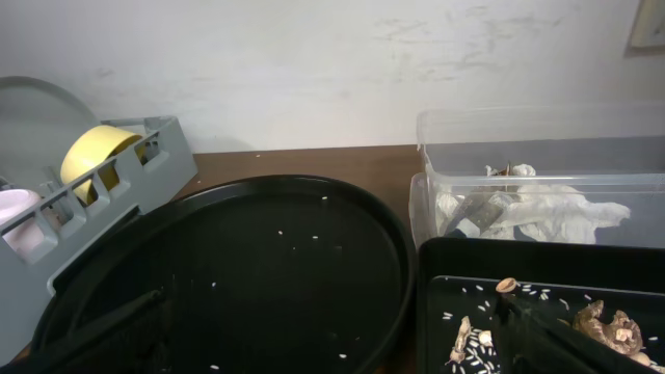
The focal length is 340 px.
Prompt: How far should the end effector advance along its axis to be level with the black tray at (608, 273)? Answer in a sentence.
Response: Ignoring sideways offset, the black tray at (608, 273) is ahead of the fingertips along the approach axis by 0.158 meters.

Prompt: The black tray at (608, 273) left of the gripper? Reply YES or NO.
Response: NO

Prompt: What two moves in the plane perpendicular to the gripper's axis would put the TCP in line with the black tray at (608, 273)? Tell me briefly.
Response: Go 0.237 meters to the right and 0.115 meters down.

